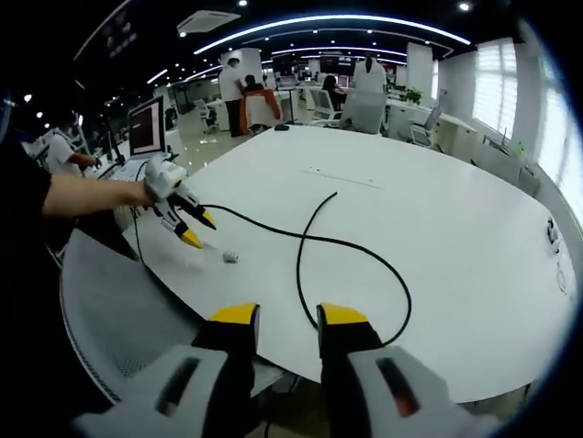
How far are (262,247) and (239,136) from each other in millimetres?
3717

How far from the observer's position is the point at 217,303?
1.102 ft

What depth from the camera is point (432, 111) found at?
69.80 inches

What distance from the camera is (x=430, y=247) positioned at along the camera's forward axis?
38.8 cm

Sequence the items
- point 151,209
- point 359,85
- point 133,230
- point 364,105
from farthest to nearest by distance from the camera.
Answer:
point 359,85
point 364,105
point 151,209
point 133,230

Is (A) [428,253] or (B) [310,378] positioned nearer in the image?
(B) [310,378]

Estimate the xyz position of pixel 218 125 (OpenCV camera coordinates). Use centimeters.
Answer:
(-184.8, -236.5, 423.5)

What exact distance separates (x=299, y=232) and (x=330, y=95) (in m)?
2.57

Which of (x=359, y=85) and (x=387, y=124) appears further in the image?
(x=387, y=124)

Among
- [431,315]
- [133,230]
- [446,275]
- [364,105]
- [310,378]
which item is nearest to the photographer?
[310,378]

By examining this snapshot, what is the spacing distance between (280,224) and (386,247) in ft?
0.88

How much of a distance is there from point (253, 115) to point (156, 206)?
123.90 inches

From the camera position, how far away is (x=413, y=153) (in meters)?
0.82

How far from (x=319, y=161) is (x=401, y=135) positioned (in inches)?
99.92

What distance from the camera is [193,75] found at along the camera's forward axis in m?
4.17

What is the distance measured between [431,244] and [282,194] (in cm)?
45.1

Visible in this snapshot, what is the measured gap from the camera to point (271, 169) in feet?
2.39

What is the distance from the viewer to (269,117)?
9.718 feet

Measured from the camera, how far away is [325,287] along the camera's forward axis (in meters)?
0.35

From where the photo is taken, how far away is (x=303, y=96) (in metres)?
4.09

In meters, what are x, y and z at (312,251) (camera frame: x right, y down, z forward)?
(0.046, 0.071, 0.421)

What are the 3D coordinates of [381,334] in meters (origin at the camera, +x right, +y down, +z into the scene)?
(0.155, 0.198, 0.264)

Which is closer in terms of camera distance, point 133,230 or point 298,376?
point 298,376
